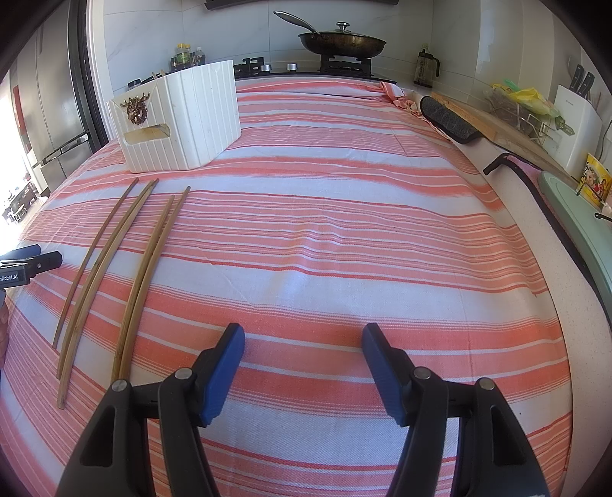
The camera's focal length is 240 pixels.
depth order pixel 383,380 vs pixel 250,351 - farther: Pixel 250,351.
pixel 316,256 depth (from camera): 156 mm.
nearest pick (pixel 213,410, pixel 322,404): Pixel 213,410.
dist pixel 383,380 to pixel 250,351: 68 mm.
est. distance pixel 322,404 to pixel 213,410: 54 mm.
